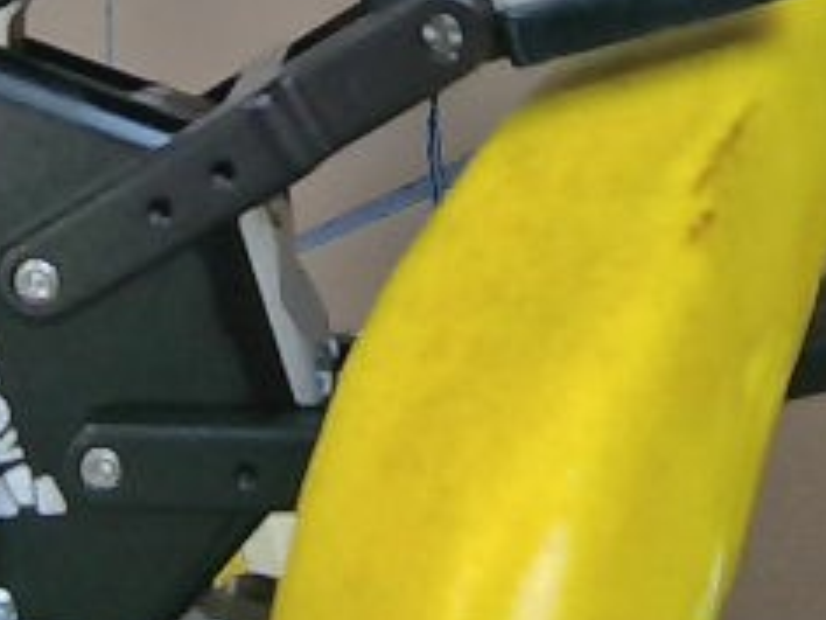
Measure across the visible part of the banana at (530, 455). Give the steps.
Actual size ≈ 3.8 cm
Opposite edges: (336, 401), (747, 517)
Size in pixels = √((747 - 336)² + (517 - 401)²) = 427 px
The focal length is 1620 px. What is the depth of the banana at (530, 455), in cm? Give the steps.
Depth = focal length × actual size / size in pixels = 1620 × 3.8 / 427 = 14.4 cm
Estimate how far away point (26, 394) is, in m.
0.203
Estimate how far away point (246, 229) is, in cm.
20.1
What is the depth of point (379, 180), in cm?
71.6
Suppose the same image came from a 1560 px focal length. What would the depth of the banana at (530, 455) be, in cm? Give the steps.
Depth = focal length × actual size / size in pixels = 1560 × 3.8 / 427 = 13.9 cm
